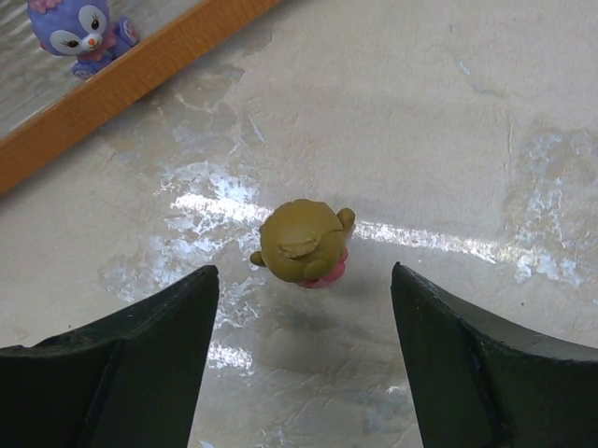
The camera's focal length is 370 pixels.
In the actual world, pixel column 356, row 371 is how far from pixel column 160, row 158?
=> About 0.157 metres
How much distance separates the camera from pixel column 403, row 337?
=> About 0.132 metres
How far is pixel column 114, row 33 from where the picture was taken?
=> About 0.199 metres
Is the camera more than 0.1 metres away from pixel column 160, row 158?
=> Yes
